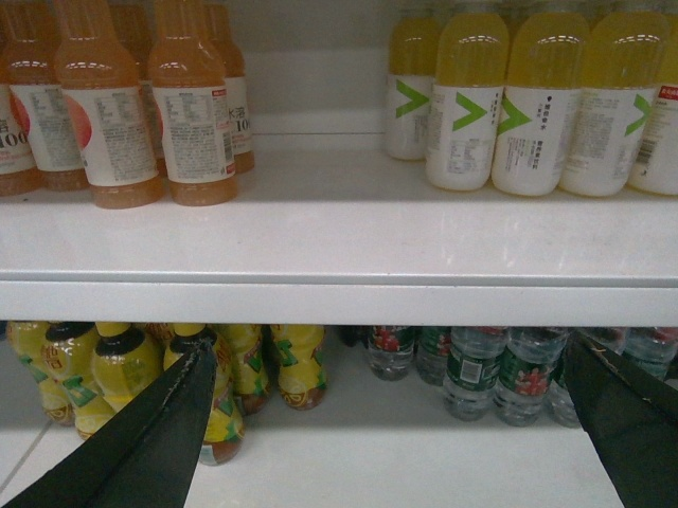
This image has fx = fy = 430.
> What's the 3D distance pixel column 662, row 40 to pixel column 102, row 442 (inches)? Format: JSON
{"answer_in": 18.5}
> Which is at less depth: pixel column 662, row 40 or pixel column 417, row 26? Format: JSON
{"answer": "pixel column 662, row 40"}
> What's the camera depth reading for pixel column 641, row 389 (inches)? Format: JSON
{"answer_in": 3.1}
